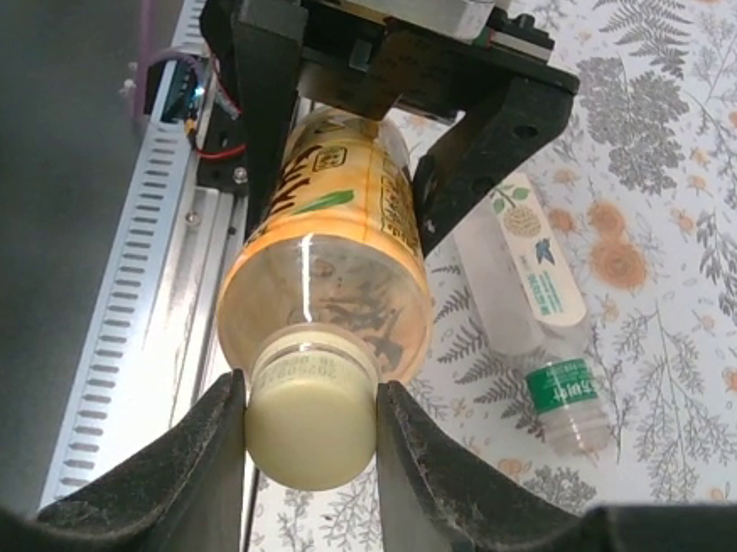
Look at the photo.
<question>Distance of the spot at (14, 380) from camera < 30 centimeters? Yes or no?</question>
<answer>no</answer>
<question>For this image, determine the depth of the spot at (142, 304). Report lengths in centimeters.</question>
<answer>46.5 centimeters</answer>
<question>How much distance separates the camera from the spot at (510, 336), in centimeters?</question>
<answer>46.6 centimeters</answer>
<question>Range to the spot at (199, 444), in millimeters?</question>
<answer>100 millimeters</answer>
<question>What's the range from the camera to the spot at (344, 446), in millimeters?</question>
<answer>140 millimeters</answer>
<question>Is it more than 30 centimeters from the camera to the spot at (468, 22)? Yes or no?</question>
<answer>no</answer>
